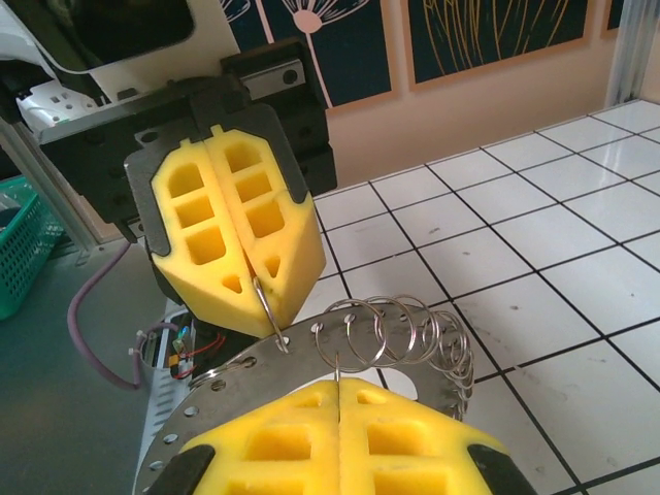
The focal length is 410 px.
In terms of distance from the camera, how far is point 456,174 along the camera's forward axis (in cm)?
63.9

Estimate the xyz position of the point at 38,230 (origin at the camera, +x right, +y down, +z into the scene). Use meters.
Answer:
(-0.494, -0.036, 0.684)

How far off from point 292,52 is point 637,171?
57.6 cm

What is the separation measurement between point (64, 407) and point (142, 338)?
0.103 meters

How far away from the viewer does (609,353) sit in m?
0.348

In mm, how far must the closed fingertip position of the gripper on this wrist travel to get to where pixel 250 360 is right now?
32

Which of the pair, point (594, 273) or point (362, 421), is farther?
point (594, 273)

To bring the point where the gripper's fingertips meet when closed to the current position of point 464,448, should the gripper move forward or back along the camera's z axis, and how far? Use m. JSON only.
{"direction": "back", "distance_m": 0.031}

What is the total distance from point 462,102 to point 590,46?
0.813 ft

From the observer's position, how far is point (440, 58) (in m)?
0.673

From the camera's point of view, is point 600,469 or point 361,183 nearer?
point 600,469

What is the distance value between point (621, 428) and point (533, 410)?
59 millimetres

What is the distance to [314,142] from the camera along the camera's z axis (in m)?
0.182

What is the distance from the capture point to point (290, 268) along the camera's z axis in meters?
0.118

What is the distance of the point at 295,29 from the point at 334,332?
0.607 m

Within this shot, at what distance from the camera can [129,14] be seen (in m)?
0.116

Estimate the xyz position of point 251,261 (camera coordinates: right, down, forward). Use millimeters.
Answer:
(-23, 3, 117)

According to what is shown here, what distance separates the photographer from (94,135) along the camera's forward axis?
5.43 inches

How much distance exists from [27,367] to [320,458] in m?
0.586

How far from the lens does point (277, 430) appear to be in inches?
2.78

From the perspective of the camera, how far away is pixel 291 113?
17.1 centimetres

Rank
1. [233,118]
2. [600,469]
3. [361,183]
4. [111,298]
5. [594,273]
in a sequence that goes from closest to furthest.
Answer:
[233,118], [600,469], [594,273], [111,298], [361,183]

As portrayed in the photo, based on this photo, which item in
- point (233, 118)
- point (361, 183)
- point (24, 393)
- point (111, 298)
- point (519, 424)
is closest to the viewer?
point (233, 118)

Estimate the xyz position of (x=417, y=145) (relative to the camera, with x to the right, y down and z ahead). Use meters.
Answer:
(0.158, -0.192, 0.737)

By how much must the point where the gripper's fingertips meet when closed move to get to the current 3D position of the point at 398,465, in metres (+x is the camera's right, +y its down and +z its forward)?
(0.008, -0.004, -0.035)

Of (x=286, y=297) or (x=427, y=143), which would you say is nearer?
(x=286, y=297)

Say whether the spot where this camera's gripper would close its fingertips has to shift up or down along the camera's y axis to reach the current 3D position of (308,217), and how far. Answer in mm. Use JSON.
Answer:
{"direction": "up", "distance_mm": 45}
